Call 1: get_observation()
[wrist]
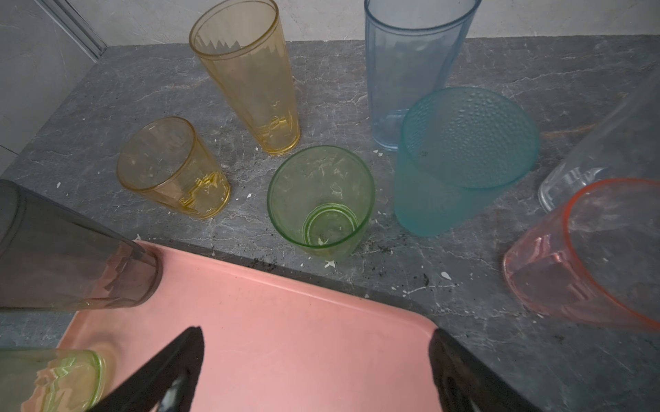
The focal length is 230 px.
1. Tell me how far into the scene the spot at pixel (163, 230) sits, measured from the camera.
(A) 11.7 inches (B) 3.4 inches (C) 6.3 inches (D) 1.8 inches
(A)
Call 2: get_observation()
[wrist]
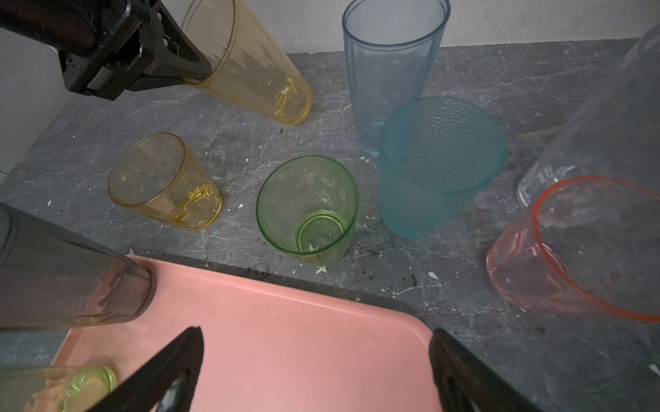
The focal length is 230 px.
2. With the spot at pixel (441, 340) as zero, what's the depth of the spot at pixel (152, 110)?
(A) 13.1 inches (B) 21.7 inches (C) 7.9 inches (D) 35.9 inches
(A)
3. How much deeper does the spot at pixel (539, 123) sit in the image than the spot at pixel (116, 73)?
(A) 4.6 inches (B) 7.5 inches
(A)
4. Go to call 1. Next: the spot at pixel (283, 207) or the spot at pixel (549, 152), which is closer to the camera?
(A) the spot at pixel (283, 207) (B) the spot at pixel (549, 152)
(A)
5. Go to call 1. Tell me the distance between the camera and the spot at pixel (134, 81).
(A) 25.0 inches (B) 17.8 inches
(B)
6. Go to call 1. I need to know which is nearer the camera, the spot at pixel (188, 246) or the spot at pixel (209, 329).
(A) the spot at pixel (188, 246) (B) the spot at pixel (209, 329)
(B)
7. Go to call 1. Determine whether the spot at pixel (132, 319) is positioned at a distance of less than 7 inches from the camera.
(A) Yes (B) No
(B)
